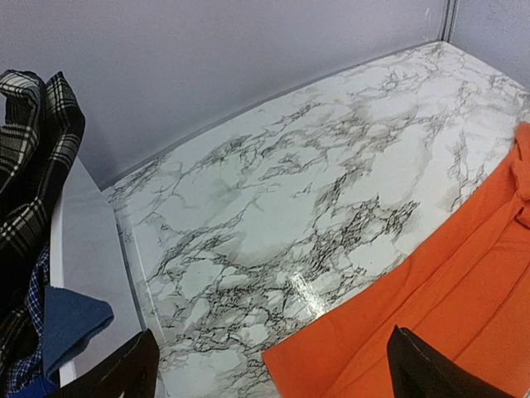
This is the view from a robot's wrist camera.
> Where does the cloth @ (459, 292) sit, left or right, with respect to the gripper? Reply in plain English.
Right, that's it.
> Along the gripper's forward direction, how far do the fingertips have left to the cloth @ (459, 292)? I need it in metres. Reply in plain English.
About 0.128 m along the axis.
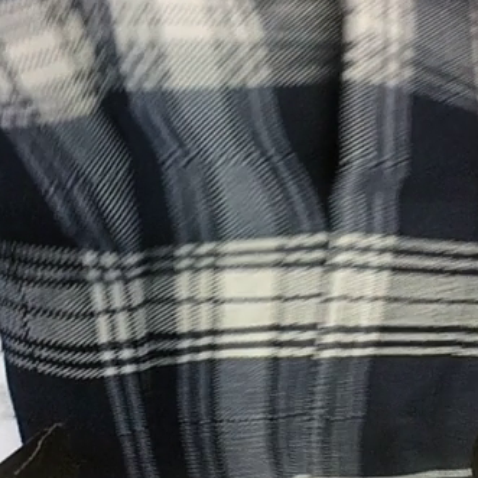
> Where does the plaid sit, left or right, with respect to the gripper? Reply in plain English.
Right, that's it.
> Along the gripper's forward direction, how far do the fingertips have left to the plaid? I need it in metres. Reply in plain English.
About 0.065 m along the axis.
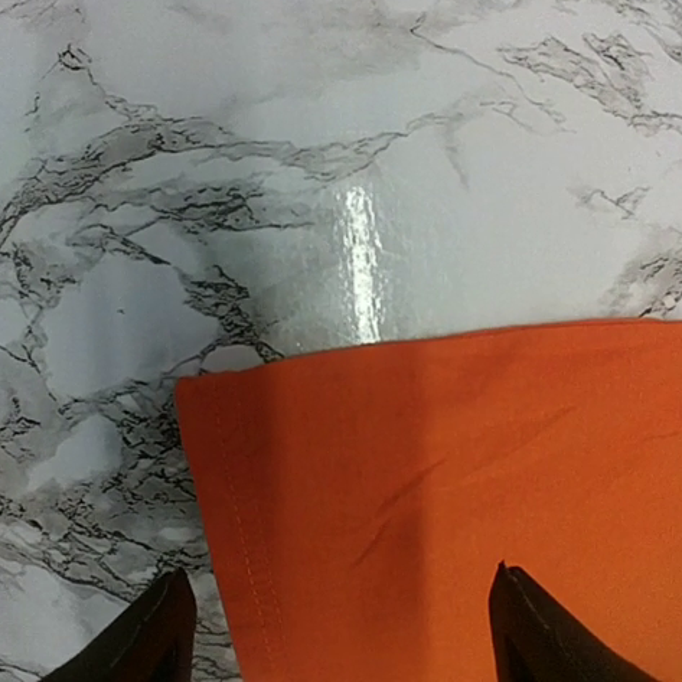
> Where does the cloth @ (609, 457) sit, left or right, with respect to the gripper? Reply in plain English.
Right, that's it.
> Along the gripper's forward direction, how far do the fingertips have left to the cloth? I need it in metres. Reply in plain English.
About 0.059 m along the axis.
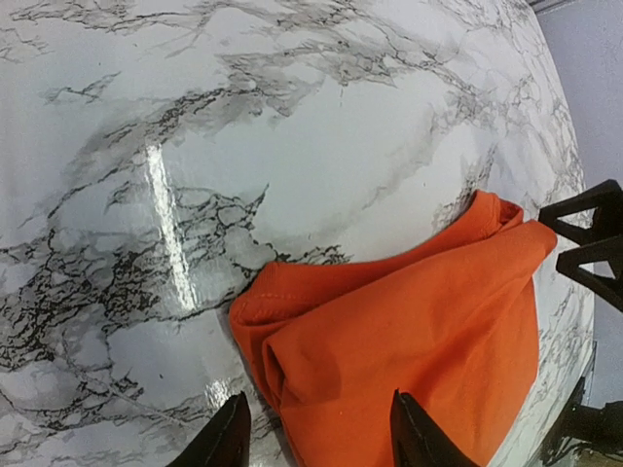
> Where does the cloth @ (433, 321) sit, left or right, with respect to the gripper? Reply in plain English.
Right, that's it.
> Along the gripper's forward direction, how far do the fingertips have left to the cloth? I need it in metres. Reply in plain English.
About 0.062 m along the axis.
